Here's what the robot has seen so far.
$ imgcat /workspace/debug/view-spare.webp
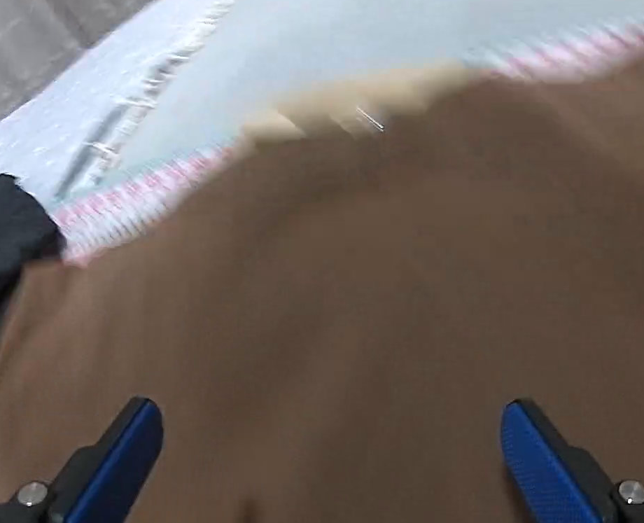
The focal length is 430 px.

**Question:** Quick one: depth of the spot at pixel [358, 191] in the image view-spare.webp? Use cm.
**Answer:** 21.7

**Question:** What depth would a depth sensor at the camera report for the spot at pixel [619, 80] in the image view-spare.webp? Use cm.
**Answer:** 20.3

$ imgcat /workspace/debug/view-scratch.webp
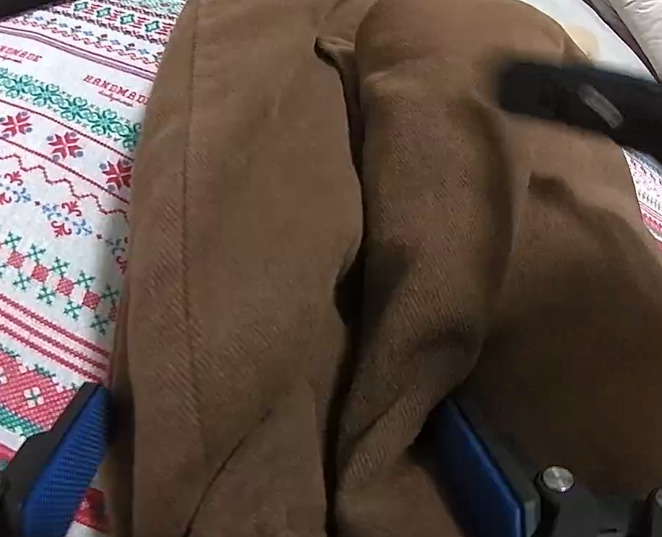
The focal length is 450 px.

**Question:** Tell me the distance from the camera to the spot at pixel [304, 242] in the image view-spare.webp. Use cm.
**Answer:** 20.8

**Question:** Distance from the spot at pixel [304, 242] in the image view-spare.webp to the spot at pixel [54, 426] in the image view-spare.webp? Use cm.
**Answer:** 18.0

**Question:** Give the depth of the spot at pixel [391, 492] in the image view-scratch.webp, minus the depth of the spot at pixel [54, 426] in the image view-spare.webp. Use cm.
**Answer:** -11.1

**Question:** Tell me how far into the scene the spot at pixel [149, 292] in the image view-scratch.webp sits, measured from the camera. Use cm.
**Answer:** 9.6

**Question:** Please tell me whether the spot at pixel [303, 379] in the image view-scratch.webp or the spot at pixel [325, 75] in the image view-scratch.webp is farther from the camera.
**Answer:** spot at pixel [325, 75] in the image view-scratch.webp

